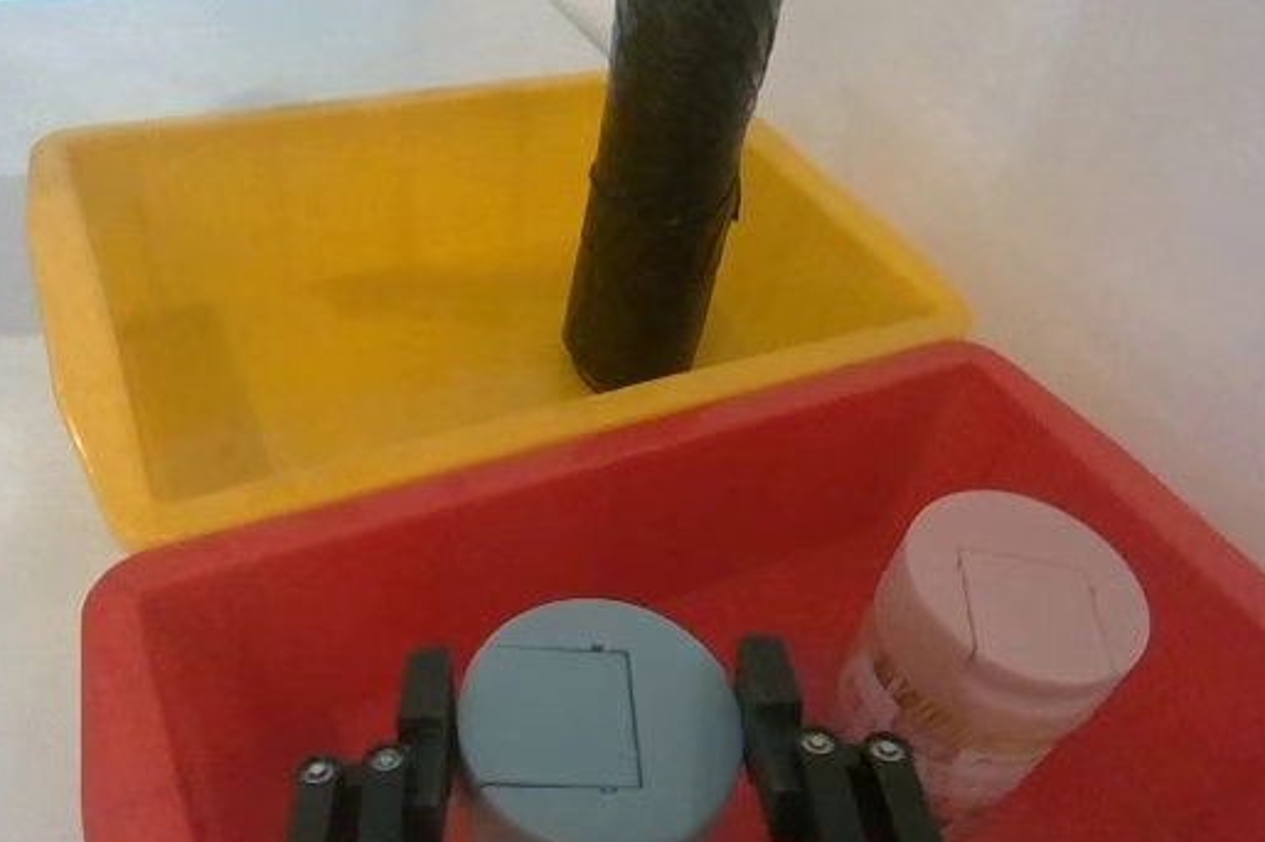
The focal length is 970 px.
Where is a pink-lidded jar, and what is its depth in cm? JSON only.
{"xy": [997, 636], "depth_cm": 18.2}
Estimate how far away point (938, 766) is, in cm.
20.3
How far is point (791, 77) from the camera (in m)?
0.411
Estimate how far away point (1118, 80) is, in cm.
28.0
